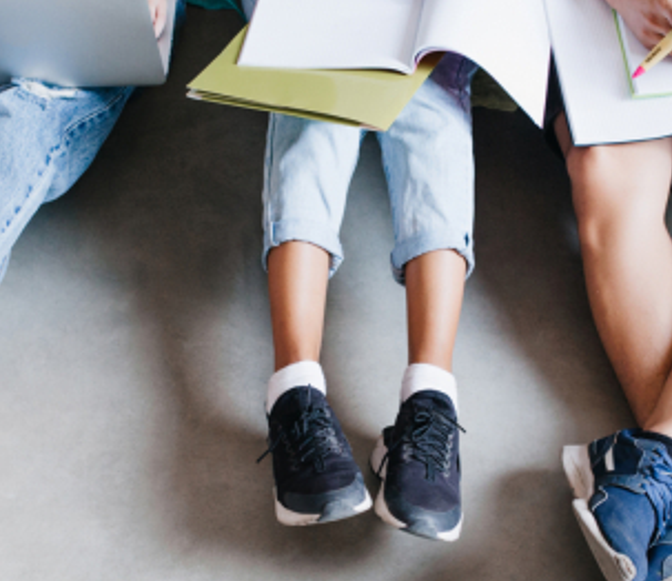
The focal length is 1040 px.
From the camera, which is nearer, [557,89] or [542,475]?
[542,475]

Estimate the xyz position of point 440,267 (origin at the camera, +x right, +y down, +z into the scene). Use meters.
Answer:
(0.14, -0.03, 1.51)

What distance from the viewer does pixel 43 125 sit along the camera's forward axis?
1.53m

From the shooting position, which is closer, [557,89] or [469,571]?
[469,571]

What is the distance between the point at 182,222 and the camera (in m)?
1.76

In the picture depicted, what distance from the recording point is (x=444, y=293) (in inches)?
59.1

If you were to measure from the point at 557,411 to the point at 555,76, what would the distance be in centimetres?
56

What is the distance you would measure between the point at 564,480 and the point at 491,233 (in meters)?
0.46

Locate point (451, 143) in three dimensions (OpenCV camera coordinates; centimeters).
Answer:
(16, -21, 158)

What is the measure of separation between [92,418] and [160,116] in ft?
2.20

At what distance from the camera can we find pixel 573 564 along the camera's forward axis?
4.63 feet

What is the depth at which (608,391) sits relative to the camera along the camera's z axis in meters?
1.59

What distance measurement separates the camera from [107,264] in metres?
1.69

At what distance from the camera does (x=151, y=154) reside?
6.10ft

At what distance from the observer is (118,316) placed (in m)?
1.62

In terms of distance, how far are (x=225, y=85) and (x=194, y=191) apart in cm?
38

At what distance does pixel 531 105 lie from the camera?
4.98ft

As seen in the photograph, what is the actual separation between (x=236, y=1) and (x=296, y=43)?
1.53 ft

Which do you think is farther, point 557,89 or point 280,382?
point 557,89

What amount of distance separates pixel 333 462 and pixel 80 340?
0.49 metres

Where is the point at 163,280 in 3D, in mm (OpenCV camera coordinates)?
(-281, -16, 1674)
